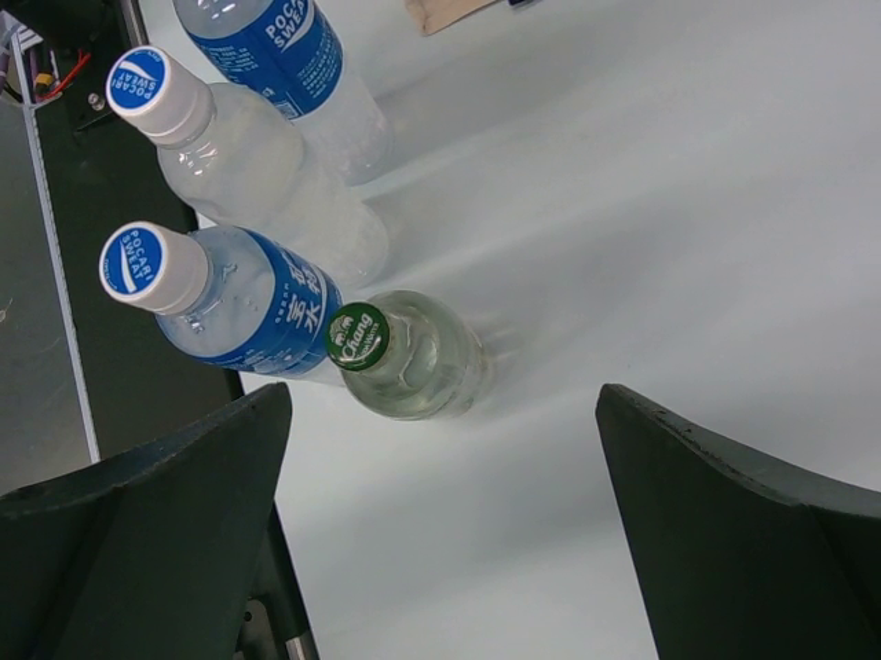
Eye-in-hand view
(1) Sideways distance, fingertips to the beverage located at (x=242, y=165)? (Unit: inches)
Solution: 3.5 inches left
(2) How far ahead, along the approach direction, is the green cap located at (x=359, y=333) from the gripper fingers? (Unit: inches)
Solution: ~1.9 inches
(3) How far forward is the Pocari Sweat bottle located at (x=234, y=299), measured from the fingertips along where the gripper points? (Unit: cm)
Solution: ~6.5 centimeters
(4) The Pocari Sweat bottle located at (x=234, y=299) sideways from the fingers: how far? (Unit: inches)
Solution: 3.3 inches left
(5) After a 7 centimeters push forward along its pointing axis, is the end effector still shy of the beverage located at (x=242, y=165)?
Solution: yes
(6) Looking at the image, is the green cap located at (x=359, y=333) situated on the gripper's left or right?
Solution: left
